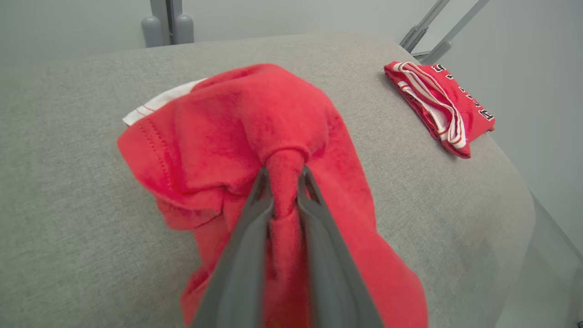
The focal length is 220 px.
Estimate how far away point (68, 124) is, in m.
0.188
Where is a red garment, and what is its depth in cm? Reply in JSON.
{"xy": [456, 119], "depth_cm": 32.7}
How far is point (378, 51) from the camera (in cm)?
42.3
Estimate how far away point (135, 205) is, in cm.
17.0
